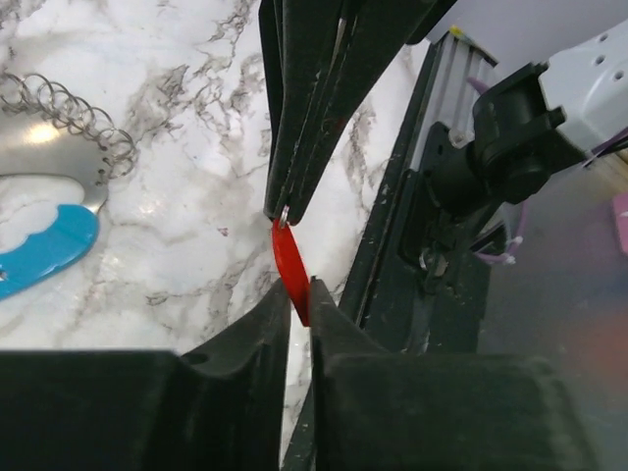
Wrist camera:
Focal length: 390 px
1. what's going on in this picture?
a black robot gripper is holding a thin red piece over a table, with a second dark gripper's jaws close below it.
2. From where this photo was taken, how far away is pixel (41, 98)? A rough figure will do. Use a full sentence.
Seen from the camera, pixel (41, 98) lies at a depth of 261mm.
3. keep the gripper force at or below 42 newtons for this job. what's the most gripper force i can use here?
42 newtons
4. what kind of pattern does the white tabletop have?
marbled
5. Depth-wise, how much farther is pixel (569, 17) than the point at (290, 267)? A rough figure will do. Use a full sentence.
The extra depth of pixel (569, 17) over the point at (290, 267) is 373mm.
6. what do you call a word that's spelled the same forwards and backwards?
it's called a palindrome.
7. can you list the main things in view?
black grippers, thin red piece, blue-handled metal tool, wire coil, tabletop
